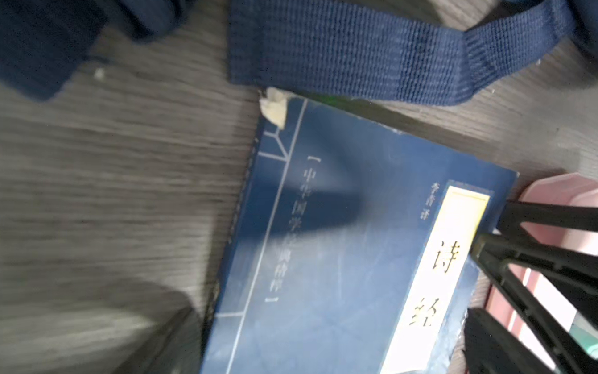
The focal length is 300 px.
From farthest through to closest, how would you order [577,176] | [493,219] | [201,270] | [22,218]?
1. [577,176]
2. [493,219]
3. [201,270]
4. [22,218]

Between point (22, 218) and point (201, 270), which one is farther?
point (201, 270)

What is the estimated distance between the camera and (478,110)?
0.428 ft

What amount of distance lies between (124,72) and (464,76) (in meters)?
0.109

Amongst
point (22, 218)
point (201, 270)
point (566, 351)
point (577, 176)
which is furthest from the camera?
point (577, 176)

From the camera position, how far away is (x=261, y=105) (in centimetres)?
8.4

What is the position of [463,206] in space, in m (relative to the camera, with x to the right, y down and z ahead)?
(0.073, 0.008, 0.127)

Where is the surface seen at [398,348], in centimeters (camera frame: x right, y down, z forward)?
(4.5, 6.7, 13.8)

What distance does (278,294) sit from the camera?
0.102 meters

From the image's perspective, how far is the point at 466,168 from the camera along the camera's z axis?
0.120 m

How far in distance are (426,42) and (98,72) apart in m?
0.091

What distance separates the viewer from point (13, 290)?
0.074 metres

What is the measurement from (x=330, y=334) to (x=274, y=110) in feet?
0.269

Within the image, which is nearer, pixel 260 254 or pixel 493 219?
pixel 260 254

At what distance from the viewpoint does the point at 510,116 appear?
0.144 meters

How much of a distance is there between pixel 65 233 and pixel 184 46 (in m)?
0.049

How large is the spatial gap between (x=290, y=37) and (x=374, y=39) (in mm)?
27

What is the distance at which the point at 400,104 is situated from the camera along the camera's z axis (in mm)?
109

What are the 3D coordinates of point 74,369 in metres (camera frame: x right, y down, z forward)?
(-0.058, 0.044, 0.087)

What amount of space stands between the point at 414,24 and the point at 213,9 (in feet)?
0.199

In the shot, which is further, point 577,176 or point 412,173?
point 577,176

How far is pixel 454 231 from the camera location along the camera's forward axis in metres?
0.130

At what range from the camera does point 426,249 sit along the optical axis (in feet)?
0.412
